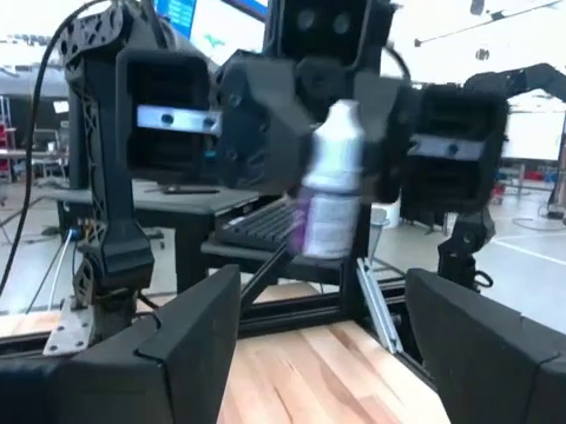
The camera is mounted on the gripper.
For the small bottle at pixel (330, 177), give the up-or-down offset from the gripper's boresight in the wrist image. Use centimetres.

Up by 2.8 centimetres

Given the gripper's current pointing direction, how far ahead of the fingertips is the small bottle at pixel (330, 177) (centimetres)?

Approximately 1.1 centimetres

